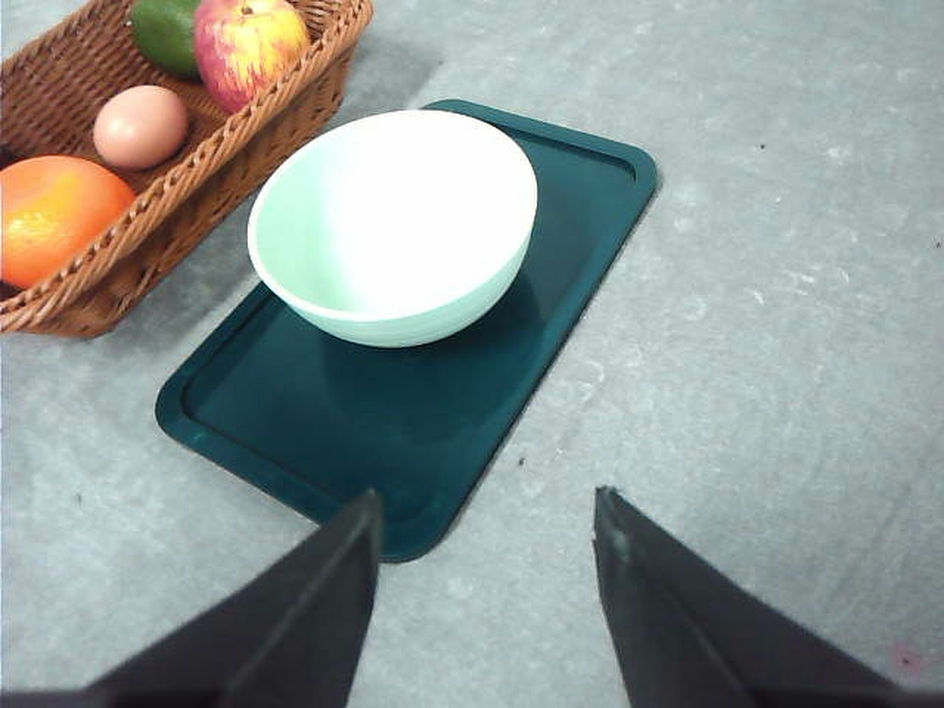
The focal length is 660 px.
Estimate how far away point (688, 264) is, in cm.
34.5
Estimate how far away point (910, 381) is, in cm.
29.7
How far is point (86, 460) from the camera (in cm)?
32.1
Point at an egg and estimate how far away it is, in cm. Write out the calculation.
Position in the image: (140, 126)
Edge pixels: (141, 86), (141, 168)
Size in pixels = 168 - 86 = 82 px
True size ≈ 4.8 cm
Depth = focal length × true size / size in pixels = 660 × 4.8 / 82 = 38.6 cm
